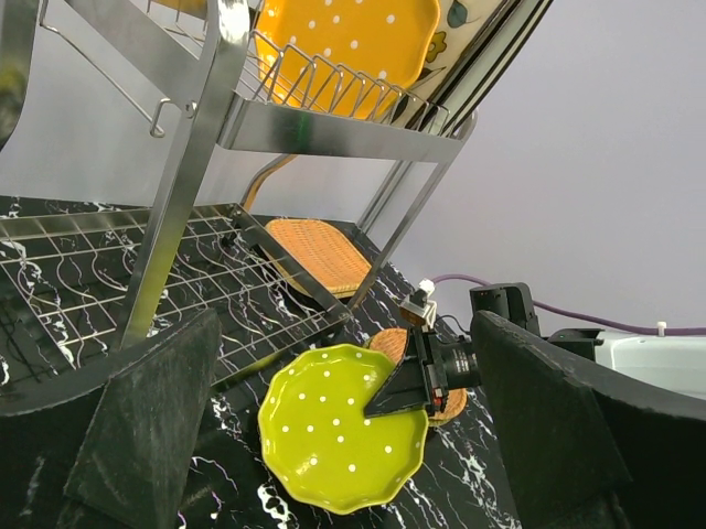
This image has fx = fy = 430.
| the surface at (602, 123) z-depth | 76.3 centimetres |
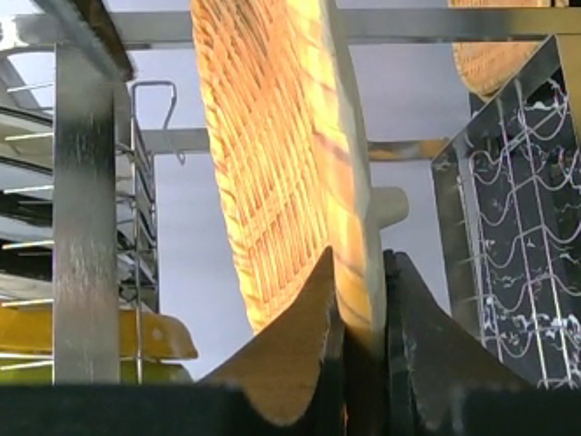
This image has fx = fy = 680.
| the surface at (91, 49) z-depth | 18.7 centimetres |
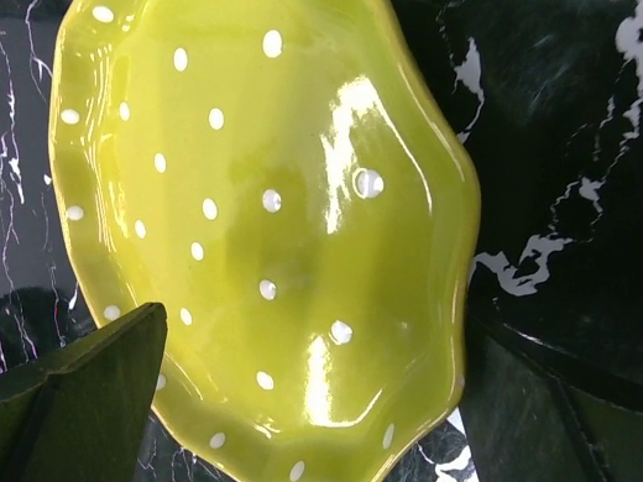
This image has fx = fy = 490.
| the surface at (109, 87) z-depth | 19.4 centimetres |
